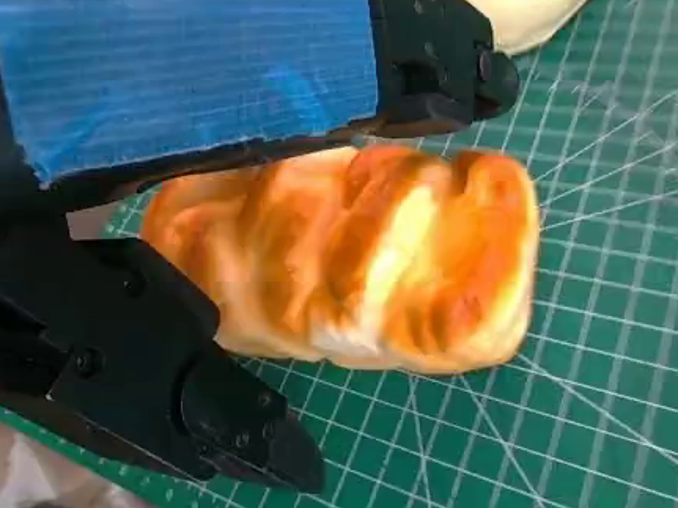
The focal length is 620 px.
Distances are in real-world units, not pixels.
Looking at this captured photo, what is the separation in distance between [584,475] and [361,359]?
0.058 metres

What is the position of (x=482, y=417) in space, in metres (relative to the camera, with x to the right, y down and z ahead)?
(0.036, 0.041, 0.156)

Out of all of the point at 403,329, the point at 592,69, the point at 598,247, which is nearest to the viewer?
the point at 403,329

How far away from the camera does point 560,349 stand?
0.513ft

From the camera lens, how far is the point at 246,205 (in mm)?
154

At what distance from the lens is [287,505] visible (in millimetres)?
163

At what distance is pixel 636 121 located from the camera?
18.1cm

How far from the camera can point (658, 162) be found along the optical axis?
0.172 meters

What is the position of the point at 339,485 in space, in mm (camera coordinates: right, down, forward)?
(0, 60, 161)

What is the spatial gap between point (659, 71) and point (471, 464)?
0.134 meters

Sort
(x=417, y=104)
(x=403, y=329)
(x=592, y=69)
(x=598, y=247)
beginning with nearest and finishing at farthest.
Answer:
(x=417, y=104), (x=403, y=329), (x=598, y=247), (x=592, y=69)

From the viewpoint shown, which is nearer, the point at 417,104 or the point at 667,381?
the point at 417,104

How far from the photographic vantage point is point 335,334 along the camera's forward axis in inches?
5.64

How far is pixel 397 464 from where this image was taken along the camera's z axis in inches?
6.22

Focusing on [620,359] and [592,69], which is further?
[592,69]

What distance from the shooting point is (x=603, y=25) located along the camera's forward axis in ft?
0.670

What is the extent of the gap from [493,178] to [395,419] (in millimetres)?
69

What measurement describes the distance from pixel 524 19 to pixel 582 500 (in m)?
0.143

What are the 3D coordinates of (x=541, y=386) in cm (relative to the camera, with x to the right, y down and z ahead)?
(5.1, 3.3, 15.4)

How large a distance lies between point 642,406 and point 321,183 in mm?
93

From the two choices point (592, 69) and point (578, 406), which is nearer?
point (578, 406)

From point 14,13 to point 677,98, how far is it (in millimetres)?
185

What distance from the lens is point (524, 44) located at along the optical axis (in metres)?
0.204
